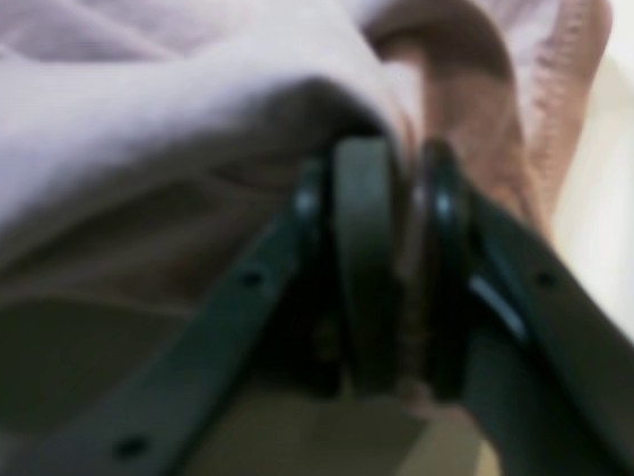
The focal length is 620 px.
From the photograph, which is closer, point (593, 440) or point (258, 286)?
point (593, 440)

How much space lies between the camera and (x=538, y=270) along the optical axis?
81 millimetres

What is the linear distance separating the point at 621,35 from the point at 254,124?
8.08 inches

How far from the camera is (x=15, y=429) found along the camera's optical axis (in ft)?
0.58

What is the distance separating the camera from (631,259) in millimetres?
216

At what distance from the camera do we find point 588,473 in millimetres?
58

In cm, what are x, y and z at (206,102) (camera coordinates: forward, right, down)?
(12.4, -2.1, -2.6)

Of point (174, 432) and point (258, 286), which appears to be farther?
point (258, 286)

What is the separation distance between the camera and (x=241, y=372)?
72 millimetres

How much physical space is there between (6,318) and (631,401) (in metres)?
0.17

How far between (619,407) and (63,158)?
11.3cm

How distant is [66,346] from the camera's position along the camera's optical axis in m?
0.18

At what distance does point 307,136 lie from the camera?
0.12 meters

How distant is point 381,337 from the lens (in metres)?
0.10

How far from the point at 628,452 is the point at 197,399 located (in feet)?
0.14

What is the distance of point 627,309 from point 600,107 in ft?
0.28

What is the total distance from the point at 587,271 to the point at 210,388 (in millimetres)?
182

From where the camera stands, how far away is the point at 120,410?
0.07 meters

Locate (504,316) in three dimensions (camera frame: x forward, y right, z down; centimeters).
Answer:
(7.9, 2.5, 1.0)

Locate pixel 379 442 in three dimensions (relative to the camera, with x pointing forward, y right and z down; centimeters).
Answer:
(19.1, 2.0, 6.3)
